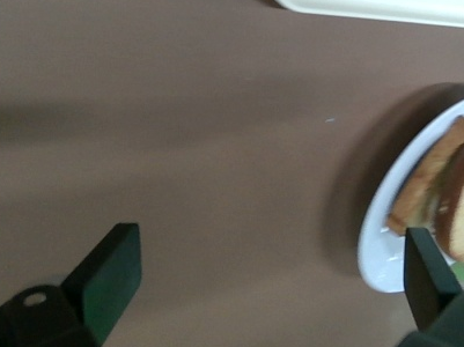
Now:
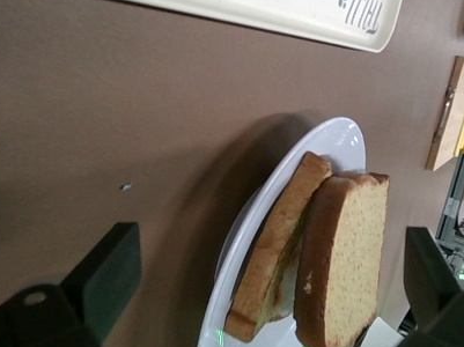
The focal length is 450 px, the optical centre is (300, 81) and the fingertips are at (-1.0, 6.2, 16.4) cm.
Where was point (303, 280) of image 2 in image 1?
[440, 204]
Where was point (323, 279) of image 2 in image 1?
[453, 206]
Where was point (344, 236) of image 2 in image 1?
out of view
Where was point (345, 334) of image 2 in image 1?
out of view
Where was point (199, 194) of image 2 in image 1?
[376, 133]
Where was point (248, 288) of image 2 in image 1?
[403, 202]
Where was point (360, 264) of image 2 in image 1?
out of view
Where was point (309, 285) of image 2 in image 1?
[444, 208]
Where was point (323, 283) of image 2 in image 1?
[453, 209]
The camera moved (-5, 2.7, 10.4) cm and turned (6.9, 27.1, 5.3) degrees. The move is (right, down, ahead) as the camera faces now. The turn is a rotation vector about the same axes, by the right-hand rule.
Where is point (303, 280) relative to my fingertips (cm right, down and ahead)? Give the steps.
Match in image 1: (440, 204)
Lens distortion: small
Corrected for the turn = (440, 204) rotated by (-6.9, -27.1, -5.3) degrees = (237, 256)
Parallax in x = 237 − 303 = -66 px
Pixels from centre = 237 − 300 = -63 px
Depth = (focal length × move right − pixels from centre × move ahead) ÷ parallax = (450 × (-5) − (-63) × 10.4) ÷ (-66) = (-2250 − (-655.2)) ÷ (-66) = -1594.8 ÷ (-66) = 24.2 cm
Right of the camera = (x − centre x) × depth ÷ focal length = (303 − 300) × 24.2 ÷ 450 = 0.2 cm
Down from the camera = (y − centre y) × depth ÷ focal length = (280 − 81) × 24.2 ÷ 450 = 10.7 cm
Offset = (right, down, depth) − fingertips = (0.2, 10.7, 24.2) − (-1.0, 6.2, 16.4) = (1.2, 4.5, 7.8) cm
Is that point where the fingertips would close? no
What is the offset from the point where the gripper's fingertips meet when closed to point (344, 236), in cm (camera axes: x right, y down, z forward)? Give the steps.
Match in image 1: out of view, so can't triangulate
Depth by eye ≈ 26.6 cm
Right of the camera = (x − centre x) × depth ÷ focal length = (344 − 300) × 26.6 ÷ 450 = 2.6 cm
Down from the camera = (y − centre y) × depth ÷ focal length = (236 − 81) × 26.6 ÷ 450 = 9.2 cm
Offset = (right, down, depth) − fingertips = (2.6, 9.2, 26.6) − (-1.0, 6.2, 16.4) = (3.6, 3.0, 10.2) cm
Is that point where the fingertips would close? no
